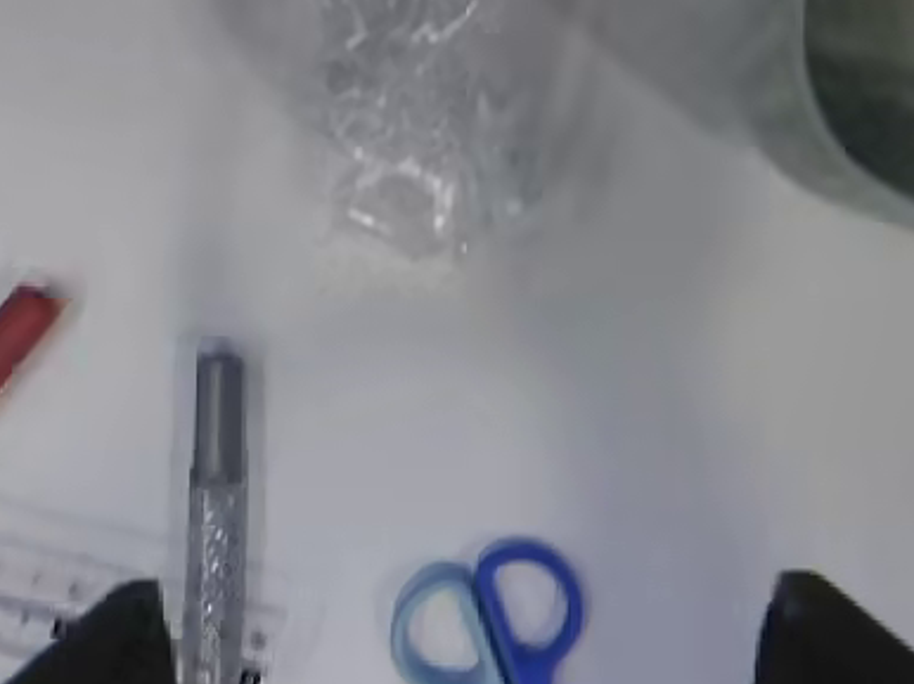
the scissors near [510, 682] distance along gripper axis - 6.1 inches
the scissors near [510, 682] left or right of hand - right
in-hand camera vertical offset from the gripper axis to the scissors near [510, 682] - 5.4 inches down
